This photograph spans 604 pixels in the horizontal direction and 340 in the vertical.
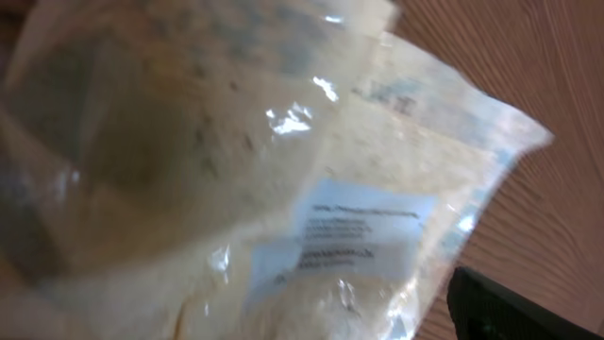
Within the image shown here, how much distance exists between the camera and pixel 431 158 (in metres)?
0.187

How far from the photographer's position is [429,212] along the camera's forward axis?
7.85 inches

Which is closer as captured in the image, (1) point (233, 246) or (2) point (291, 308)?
(1) point (233, 246)

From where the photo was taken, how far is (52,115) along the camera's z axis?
9.3 cm

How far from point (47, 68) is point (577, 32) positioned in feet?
1.193

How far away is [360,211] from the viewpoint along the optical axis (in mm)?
166

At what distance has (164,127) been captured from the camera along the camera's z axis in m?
0.109

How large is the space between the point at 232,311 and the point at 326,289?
53mm

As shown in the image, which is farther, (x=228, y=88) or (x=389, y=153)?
(x=389, y=153)

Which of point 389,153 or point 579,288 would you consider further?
point 579,288

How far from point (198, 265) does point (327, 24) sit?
0.379 ft

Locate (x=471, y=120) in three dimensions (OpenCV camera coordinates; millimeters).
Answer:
(112, -34, 203)

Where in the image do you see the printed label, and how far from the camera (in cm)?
(363, 231), 17.1 cm

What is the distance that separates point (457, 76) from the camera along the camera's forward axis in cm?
18.6

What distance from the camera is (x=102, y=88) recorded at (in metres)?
0.098

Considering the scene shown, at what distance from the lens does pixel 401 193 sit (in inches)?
7.03

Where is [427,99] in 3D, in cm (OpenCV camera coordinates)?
(7.1, -4.1, 17.6)

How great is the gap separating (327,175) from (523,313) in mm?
95
